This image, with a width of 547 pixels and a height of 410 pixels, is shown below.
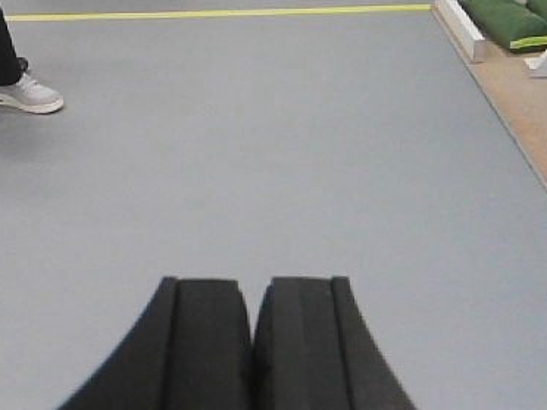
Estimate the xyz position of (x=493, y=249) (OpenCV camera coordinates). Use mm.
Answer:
(457, 90, 1545)

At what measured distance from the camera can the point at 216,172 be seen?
180.6cm

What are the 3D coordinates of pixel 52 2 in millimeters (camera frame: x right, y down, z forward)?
(-897, -822, 2883)

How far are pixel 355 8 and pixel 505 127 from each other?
1.000m

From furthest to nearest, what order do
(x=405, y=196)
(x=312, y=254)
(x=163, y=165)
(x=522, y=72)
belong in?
(x=522, y=72), (x=163, y=165), (x=405, y=196), (x=312, y=254)

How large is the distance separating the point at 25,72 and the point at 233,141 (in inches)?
32.65

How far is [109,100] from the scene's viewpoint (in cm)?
214.9

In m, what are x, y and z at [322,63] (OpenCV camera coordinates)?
(0.158, -0.455, 2.321)

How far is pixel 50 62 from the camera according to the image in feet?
7.841

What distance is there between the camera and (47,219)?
5.444 feet

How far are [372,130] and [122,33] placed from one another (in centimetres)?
110.8

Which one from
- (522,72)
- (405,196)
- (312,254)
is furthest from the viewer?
(522,72)

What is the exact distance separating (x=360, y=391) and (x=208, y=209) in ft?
5.201

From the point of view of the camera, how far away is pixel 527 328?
1.361 meters

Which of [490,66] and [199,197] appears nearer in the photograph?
[199,197]

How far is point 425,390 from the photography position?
4.093ft

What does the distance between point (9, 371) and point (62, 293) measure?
0.203 metres

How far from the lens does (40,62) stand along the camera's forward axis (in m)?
2.392

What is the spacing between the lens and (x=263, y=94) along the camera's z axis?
7.085 feet

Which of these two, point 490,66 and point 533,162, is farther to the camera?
point 490,66

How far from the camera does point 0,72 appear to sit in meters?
1.966

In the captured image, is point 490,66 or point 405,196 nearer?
point 405,196

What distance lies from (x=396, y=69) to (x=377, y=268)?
3.177ft
